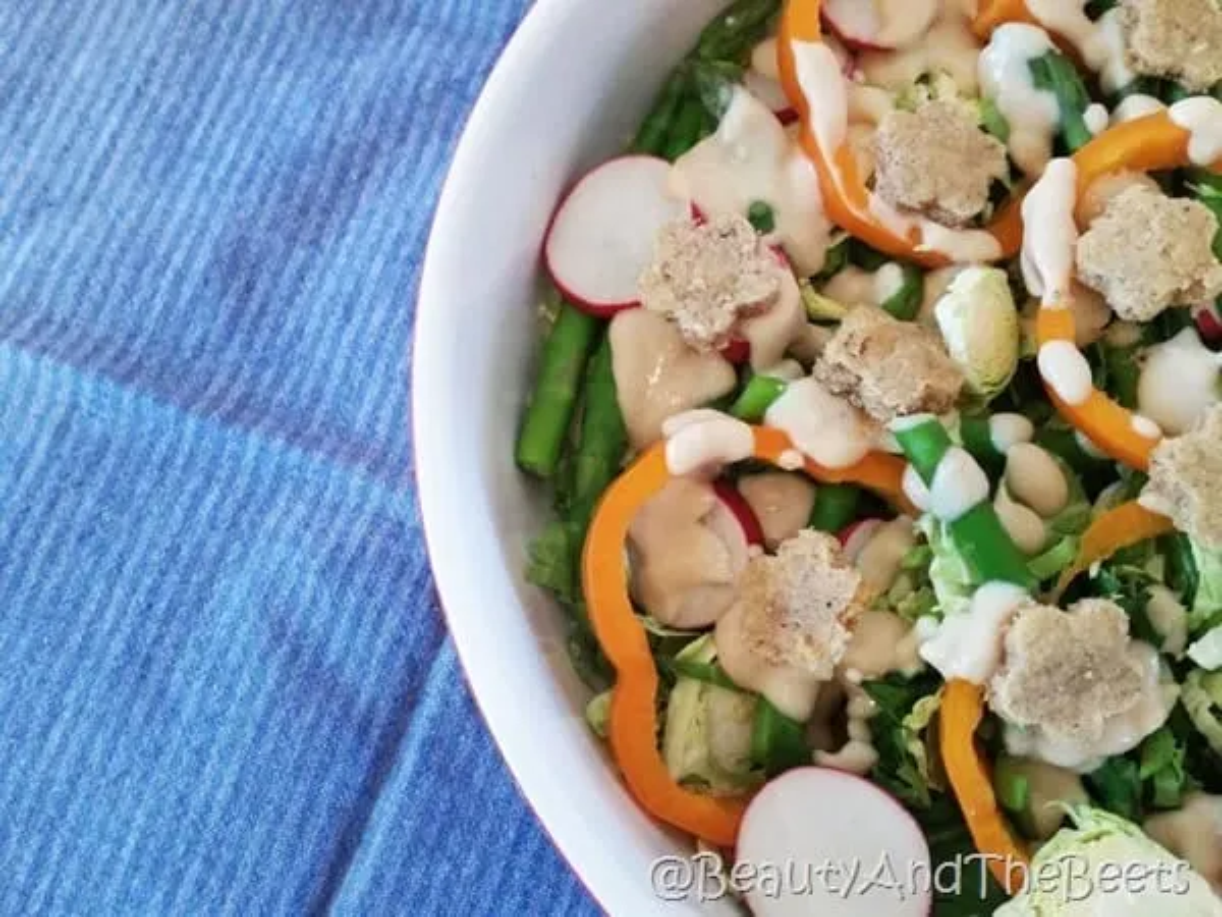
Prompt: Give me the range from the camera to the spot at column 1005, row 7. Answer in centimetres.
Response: It's about 49.1 centimetres away.

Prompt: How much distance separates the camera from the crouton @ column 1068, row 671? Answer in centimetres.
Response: Approximately 44.5 centimetres.

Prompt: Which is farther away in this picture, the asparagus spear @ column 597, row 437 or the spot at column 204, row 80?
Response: The spot at column 204, row 80 is farther.

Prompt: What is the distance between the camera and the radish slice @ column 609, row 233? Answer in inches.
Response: That's 19.4 inches.

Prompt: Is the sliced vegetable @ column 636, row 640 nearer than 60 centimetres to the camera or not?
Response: Yep.

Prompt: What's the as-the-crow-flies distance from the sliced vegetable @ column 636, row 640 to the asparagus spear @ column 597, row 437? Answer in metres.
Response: About 0.041 metres, straight-line.

